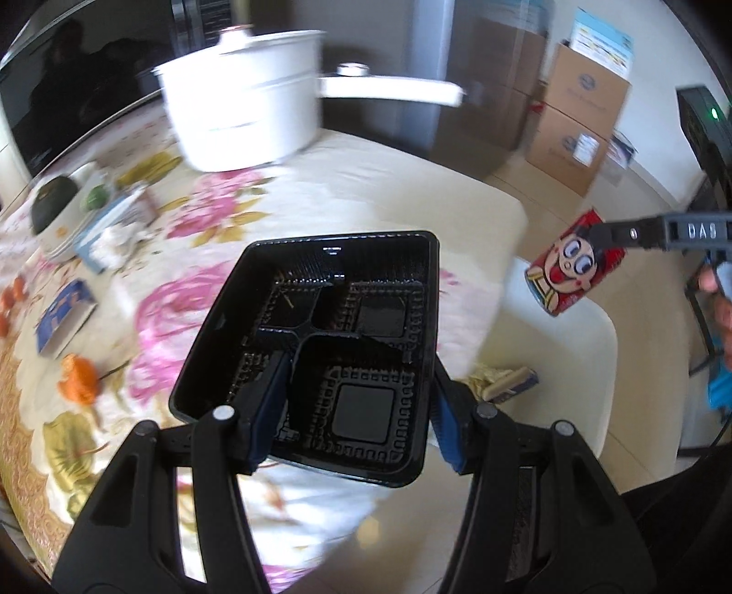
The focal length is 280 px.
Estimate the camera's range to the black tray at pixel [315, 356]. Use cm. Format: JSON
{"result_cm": 12.1}
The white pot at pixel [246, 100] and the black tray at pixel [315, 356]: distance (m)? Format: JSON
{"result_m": 0.291}
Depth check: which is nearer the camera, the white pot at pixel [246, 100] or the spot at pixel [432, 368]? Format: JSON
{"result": "spot at pixel [432, 368]"}
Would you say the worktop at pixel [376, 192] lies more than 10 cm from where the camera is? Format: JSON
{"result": true}
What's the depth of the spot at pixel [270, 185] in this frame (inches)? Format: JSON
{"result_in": 12.3}
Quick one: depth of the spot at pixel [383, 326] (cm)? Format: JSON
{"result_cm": 13.2}
